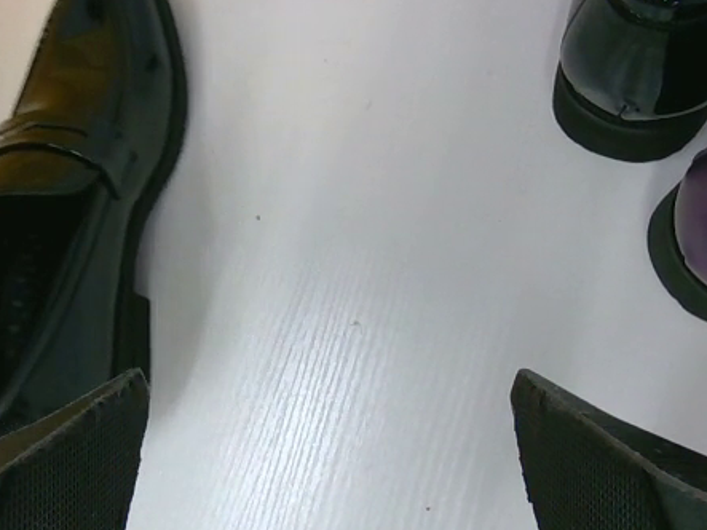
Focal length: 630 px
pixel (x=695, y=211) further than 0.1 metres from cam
yes
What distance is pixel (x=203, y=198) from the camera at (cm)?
36.5
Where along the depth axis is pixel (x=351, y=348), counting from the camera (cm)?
32.4
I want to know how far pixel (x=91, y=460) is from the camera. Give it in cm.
11.1
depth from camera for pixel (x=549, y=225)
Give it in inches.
12.3
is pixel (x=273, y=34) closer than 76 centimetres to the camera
yes
